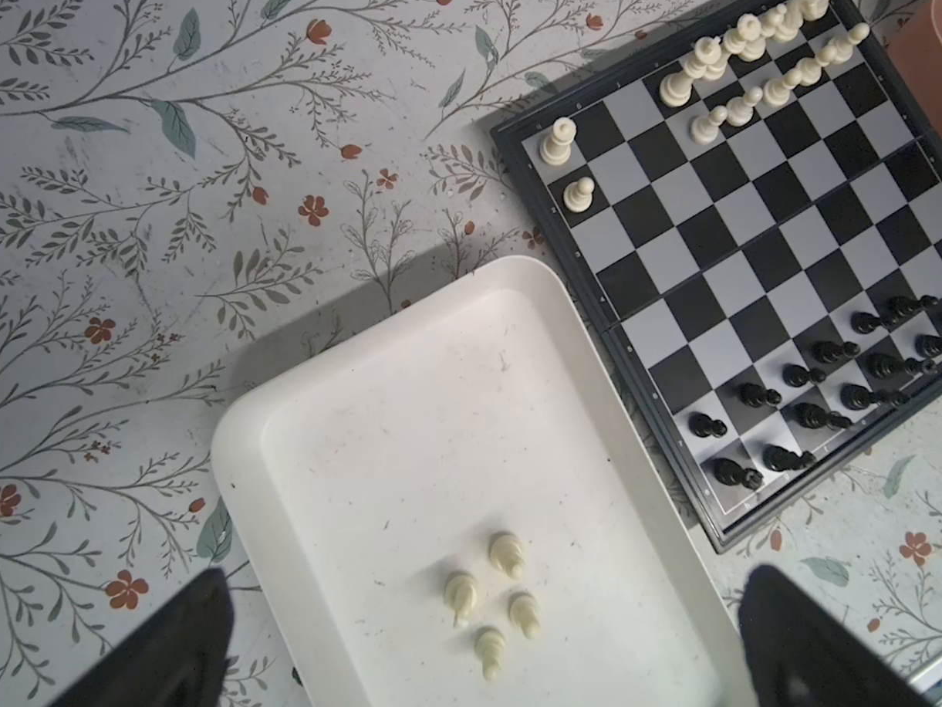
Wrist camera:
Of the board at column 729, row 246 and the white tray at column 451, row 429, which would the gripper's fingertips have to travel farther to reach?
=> The board
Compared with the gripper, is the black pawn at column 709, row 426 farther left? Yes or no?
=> No
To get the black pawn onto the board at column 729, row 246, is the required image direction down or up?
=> Up
